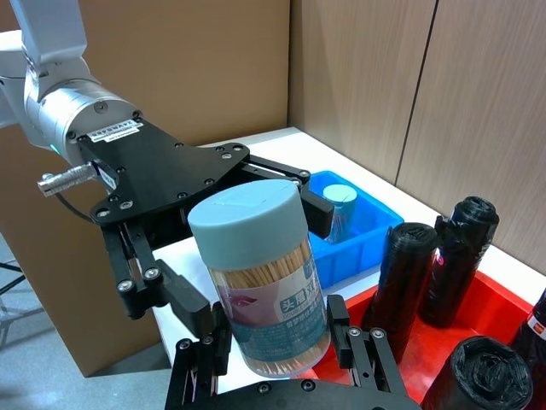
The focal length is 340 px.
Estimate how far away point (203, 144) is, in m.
0.841
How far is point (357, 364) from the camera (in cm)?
12.9
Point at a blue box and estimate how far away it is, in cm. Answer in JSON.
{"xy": [339, 260], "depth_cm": 42.6}
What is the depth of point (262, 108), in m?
0.873
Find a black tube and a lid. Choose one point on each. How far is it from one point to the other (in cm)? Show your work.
Black tube: pixel (484, 375), depth ≈ 18.3 cm
Lid: pixel (245, 226), depth ≈ 11.8 cm
Difference across the image ≈ 15.3 cm
Depth difference = 18.3 − 11.8 = 6.5 cm
Straight-line distance = √(difference across the image² + depth difference²) = √(15.3² + 6.5²) = 16.6 cm
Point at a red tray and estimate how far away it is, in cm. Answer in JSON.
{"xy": [491, 312], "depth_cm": 36.4}
